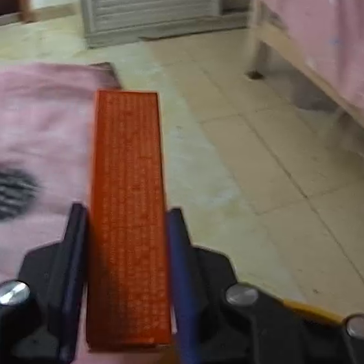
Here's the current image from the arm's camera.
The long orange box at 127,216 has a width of 2.2 centimetres.
